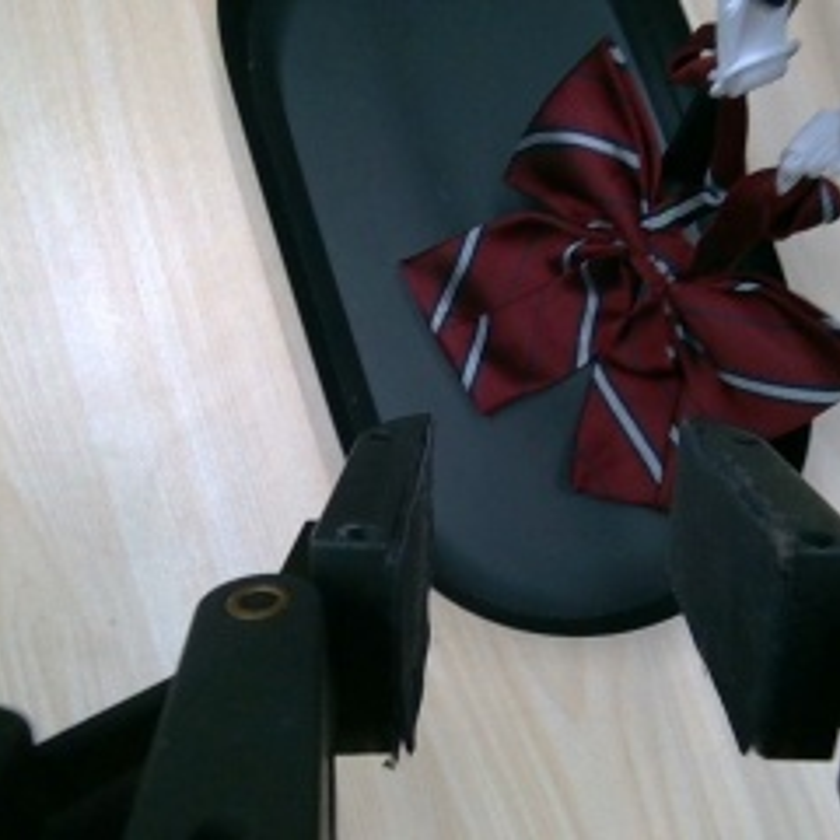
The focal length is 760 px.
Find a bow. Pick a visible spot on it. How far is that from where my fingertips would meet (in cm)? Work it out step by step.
Where the fingertips would meet: pixel (538, 464), depth ≈ 11.2 cm
Bow: pixel (575, 288), depth ≈ 26.9 cm
Ahead = object depth - fingertip depth = 26.9 - 11.2 = 15.7 cm
Right of the fingertips ≈ 2.6 cm
Down from the fingertips ≈ -5.3 cm
Straight-line distance = √(ahead² + right² + down²) = √(15.7² + 2.6² + (-5.3)²) = 16.8 cm
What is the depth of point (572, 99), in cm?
23.6
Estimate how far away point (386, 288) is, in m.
0.277
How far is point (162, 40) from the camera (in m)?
0.288
